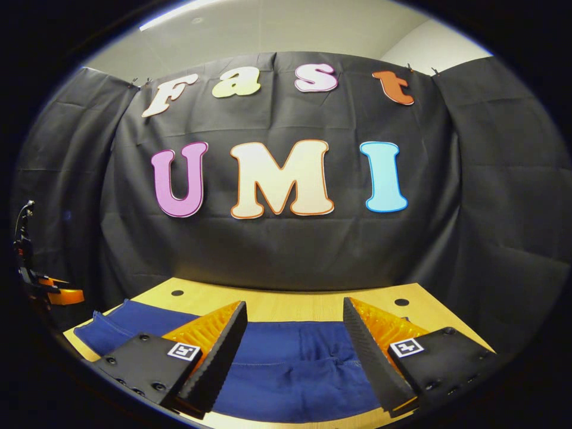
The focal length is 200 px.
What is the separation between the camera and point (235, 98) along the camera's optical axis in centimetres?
60.3

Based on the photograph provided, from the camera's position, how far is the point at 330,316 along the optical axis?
45.8 cm

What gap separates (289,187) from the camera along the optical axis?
0.593 m

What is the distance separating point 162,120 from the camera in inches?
23.72

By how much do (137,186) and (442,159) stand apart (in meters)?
1.277

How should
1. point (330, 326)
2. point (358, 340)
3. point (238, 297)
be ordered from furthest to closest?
1. point (238, 297)
2. point (330, 326)
3. point (358, 340)

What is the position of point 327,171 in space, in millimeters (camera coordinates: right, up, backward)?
(135, 162, -601)

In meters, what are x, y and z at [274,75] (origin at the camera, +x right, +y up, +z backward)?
(-0.058, 0.676, -0.605)

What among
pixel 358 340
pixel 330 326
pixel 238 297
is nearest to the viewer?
pixel 358 340

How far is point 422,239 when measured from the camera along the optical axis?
1.935 ft

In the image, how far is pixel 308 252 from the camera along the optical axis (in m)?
0.602

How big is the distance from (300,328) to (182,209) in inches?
22.31

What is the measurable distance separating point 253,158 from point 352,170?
332 millimetres

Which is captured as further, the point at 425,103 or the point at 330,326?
the point at 425,103

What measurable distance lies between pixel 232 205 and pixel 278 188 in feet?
0.531

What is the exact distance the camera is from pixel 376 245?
0.592 m

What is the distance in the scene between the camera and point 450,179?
59.5cm

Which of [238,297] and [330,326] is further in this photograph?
[238,297]

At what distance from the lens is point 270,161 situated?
1.945ft

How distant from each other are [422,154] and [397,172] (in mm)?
187

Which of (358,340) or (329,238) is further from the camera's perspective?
(329,238)

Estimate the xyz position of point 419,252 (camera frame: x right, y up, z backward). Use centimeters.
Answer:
(51.4, -16.6, -58.9)

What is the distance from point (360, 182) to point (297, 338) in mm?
564
